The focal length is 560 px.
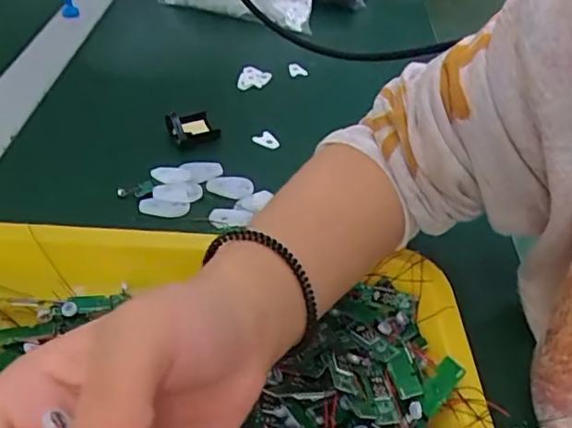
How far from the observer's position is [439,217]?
0.328 metres

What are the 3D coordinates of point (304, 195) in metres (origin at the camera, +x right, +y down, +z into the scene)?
(0.010, -0.010, 0.301)

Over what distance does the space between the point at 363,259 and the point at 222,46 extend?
0.475 metres

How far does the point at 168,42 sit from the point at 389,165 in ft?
1.504

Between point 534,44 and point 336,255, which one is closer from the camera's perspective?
point 534,44

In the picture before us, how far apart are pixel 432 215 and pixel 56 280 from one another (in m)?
0.227

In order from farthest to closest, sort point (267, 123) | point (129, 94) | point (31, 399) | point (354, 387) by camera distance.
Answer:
point (267, 123)
point (129, 94)
point (354, 387)
point (31, 399)

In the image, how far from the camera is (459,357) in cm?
28.4

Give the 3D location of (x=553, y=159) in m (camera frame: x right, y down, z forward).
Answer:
(0.116, -0.024, 0.244)

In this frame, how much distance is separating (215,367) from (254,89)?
16.73 inches

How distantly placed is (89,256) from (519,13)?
10.45 inches

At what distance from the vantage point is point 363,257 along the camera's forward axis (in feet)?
1.028

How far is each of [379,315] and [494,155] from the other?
4.63 inches

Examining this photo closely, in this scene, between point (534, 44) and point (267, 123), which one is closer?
point (534, 44)

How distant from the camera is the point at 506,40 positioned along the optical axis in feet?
0.830

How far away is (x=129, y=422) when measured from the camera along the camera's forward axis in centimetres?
13.2

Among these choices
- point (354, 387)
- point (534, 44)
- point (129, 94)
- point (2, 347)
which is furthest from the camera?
point (129, 94)

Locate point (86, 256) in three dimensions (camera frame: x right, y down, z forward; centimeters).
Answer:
(-12.0, 2.6, 33.7)

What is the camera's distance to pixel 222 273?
0.208 meters

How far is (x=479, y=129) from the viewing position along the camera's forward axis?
27.2 cm

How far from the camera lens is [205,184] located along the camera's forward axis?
438mm

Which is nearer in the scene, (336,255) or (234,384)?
(234,384)

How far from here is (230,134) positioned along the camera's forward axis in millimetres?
579
